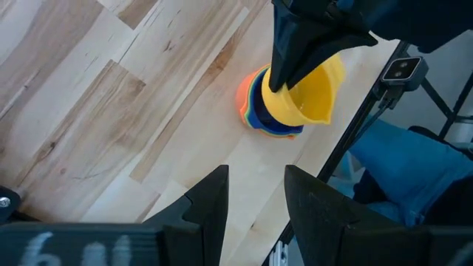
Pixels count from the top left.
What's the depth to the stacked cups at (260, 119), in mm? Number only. 258
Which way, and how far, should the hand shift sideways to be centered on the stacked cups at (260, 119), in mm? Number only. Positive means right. 13
